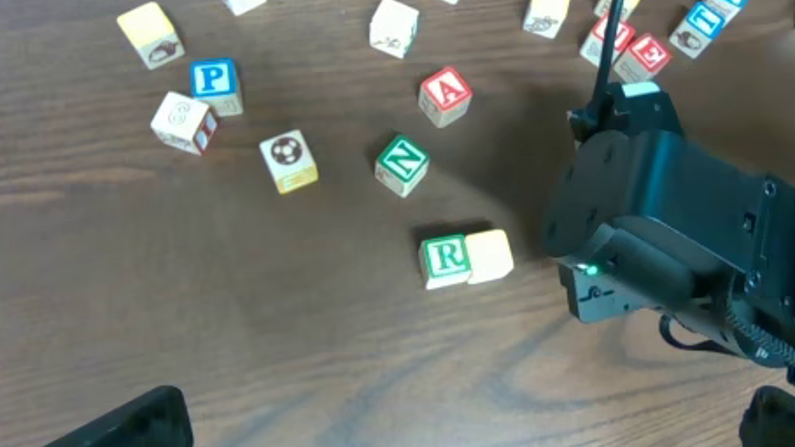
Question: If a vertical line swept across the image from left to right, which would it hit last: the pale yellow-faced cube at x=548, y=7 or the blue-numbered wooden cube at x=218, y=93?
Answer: The pale yellow-faced cube

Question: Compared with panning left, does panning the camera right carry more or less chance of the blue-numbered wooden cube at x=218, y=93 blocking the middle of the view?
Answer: Less

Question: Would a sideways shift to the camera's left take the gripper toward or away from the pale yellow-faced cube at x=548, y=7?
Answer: Away from

